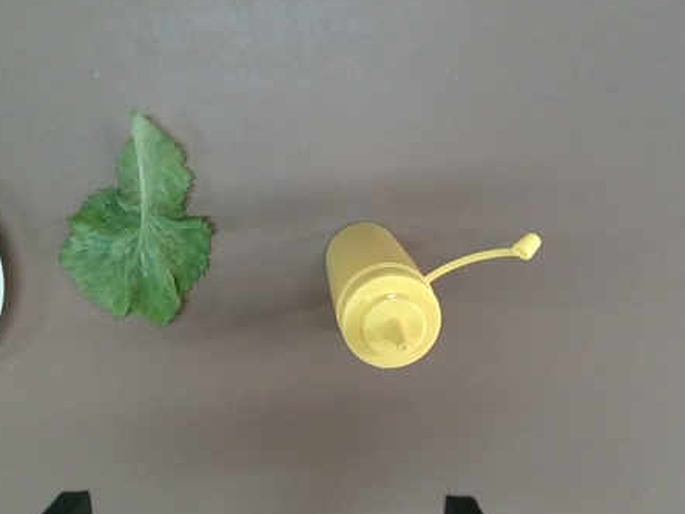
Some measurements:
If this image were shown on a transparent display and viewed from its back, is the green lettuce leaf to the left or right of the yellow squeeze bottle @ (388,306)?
Right
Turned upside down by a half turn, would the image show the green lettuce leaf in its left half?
No
